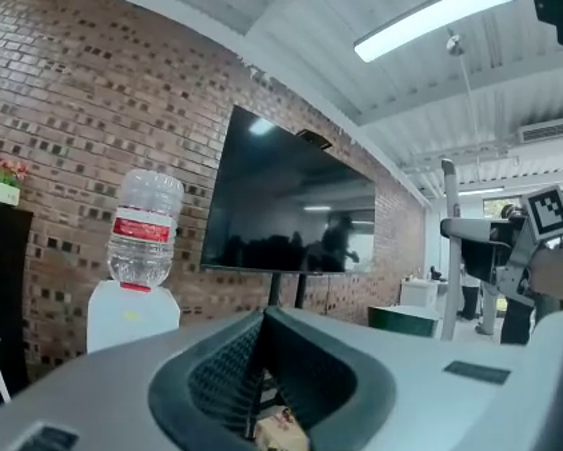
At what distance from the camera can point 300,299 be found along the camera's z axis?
1241 mm

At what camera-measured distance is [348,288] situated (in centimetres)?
213.3

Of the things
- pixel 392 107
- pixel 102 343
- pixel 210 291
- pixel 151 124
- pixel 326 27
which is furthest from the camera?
pixel 392 107

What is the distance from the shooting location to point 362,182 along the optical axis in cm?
144.7

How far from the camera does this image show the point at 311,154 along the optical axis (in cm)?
110.2

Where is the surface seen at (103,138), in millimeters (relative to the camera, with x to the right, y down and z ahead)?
(-892, -425, 737)

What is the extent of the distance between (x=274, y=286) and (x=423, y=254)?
503.9 cm

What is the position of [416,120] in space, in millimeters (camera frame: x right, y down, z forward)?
(1949, -1439, 2361)

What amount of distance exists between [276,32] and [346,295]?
8.912 ft

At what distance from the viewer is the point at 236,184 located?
2.677 feet

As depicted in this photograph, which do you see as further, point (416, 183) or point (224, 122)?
point (416, 183)

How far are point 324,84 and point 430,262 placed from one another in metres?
4.834

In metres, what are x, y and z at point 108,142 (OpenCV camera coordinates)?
(-0.869, -0.408, 0.758)

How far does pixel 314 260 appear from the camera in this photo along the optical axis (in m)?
1.108

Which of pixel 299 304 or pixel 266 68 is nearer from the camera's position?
pixel 299 304

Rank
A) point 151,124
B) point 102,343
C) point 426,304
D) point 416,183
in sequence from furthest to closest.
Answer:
point 416,183, point 426,304, point 151,124, point 102,343

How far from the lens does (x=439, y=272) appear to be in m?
4.039

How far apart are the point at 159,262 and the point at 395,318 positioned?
2.034 meters

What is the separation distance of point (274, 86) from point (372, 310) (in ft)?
7.623

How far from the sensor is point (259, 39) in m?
1.455

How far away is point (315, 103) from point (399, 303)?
3.520 meters

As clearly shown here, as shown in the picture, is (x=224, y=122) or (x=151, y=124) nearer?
(x=151, y=124)

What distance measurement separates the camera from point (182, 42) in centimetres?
94.3
